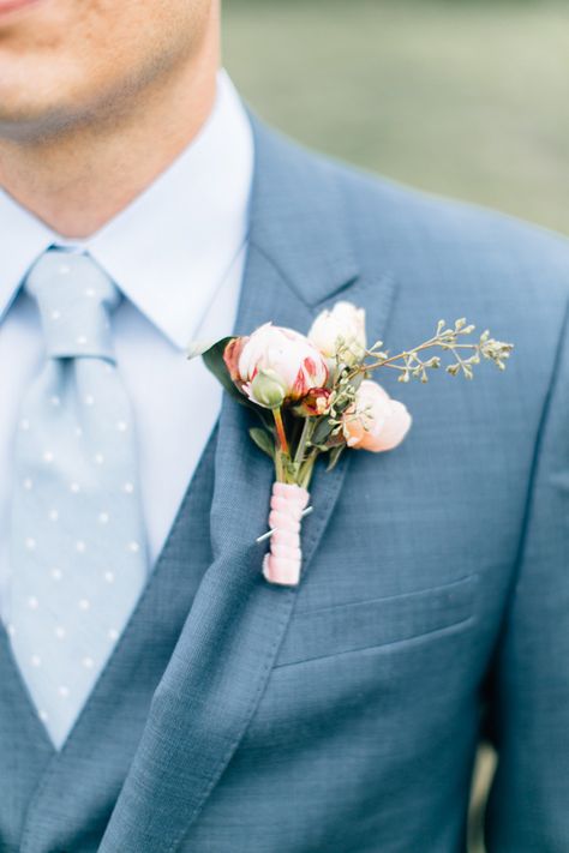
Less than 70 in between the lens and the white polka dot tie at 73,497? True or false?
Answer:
true
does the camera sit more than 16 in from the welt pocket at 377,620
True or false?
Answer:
true
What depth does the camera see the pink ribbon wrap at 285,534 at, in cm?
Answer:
Somewhere near 78.0 cm.
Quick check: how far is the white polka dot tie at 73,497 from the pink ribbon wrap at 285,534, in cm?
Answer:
Roughly 10.4 cm.
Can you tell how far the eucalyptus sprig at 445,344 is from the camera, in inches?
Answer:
Its depth is about 29.0 in.
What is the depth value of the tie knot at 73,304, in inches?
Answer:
The camera is 31.8 in from the tie knot at 73,304.
